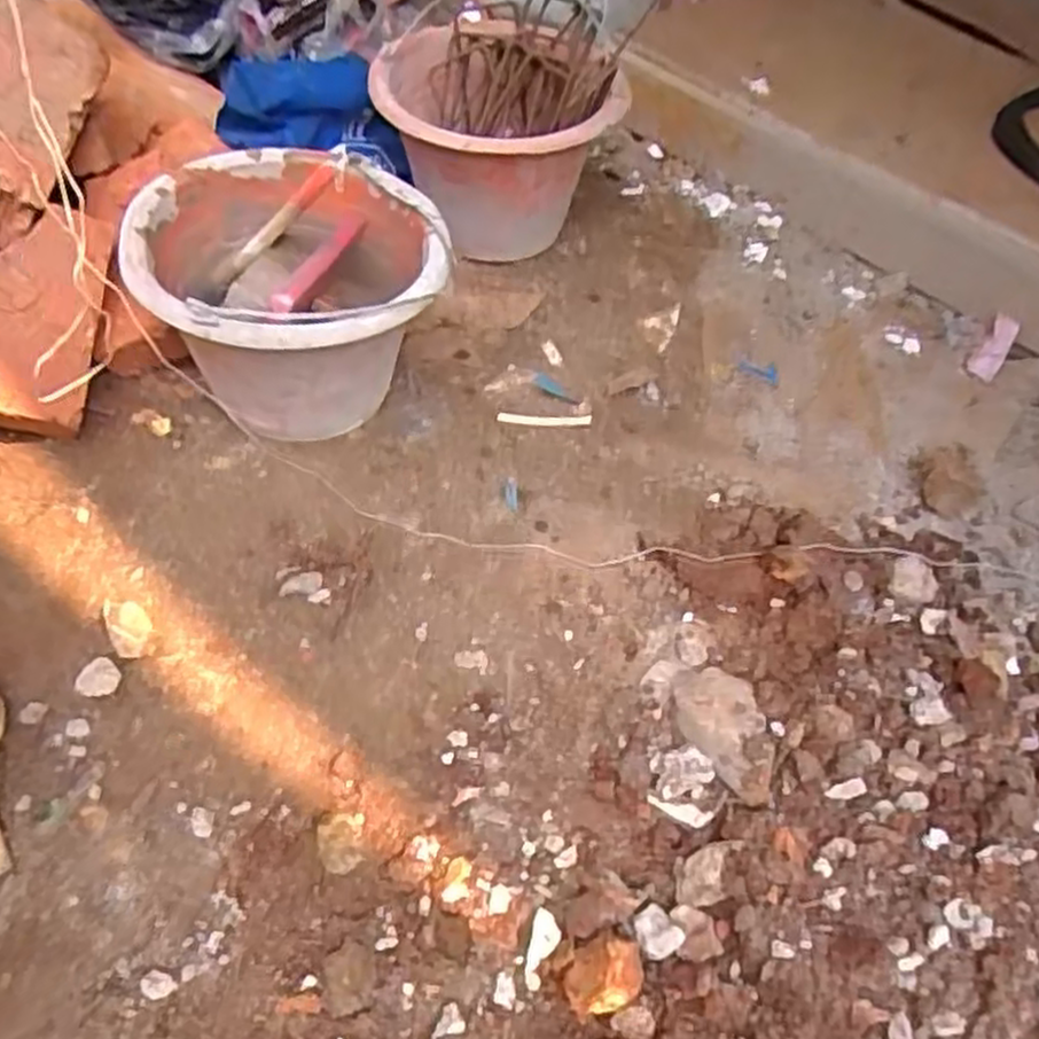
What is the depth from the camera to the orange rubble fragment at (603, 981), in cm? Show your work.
Opposite edges: (603, 933), (603, 1015)
Physical span parallel to the image plane ≈ 4.7 cm
Span in pixels = 1015 - 933 = 82 px
Focal length ≈ 860 px
Depth = focal length × physical span / span in pixels = 860 × 4.7 / 82 = 49.3 cm
